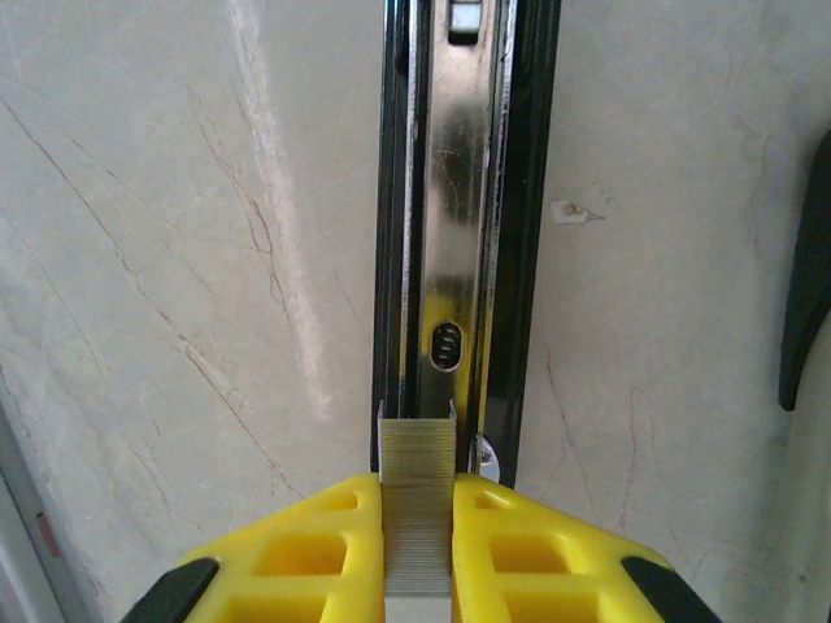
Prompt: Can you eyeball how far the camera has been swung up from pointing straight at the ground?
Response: 20°

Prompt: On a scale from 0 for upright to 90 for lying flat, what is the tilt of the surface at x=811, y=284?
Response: 2°

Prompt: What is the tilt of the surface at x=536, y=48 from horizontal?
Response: 31°

